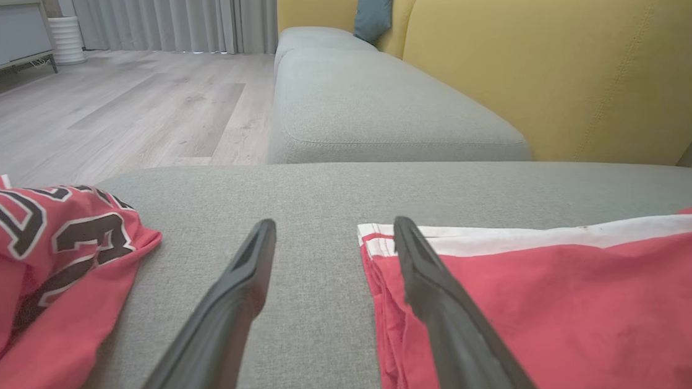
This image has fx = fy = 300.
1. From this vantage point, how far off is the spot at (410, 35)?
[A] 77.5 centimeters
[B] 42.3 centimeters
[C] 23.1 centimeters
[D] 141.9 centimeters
[D]
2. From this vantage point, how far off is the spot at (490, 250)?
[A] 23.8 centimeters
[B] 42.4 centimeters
[A]
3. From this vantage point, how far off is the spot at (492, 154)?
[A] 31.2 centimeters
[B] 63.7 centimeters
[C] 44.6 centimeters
[B]
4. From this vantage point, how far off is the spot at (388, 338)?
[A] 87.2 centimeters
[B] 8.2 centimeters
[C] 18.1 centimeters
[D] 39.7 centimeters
[C]
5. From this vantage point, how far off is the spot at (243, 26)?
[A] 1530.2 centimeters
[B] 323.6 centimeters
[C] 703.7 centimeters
[B]
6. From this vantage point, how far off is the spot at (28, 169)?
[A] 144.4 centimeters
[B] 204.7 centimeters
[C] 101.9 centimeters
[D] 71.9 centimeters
[C]
